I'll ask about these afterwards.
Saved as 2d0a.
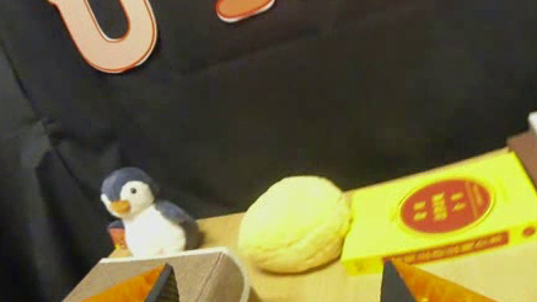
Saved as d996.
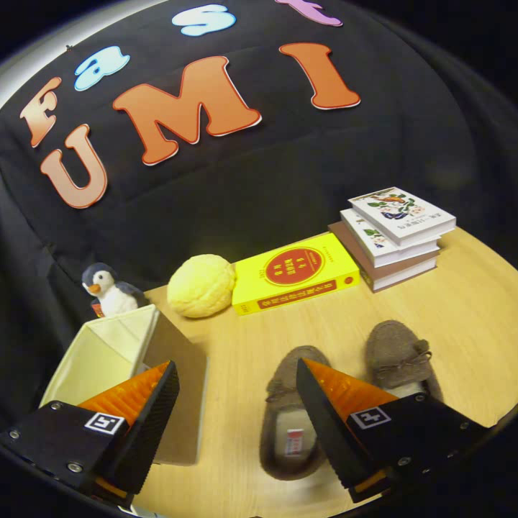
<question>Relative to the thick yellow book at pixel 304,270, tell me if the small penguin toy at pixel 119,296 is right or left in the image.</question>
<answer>Left</answer>
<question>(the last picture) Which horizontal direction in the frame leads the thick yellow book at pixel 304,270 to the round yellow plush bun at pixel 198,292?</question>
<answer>Left</answer>
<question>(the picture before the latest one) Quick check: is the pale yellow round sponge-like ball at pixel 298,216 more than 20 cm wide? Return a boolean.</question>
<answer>False</answer>
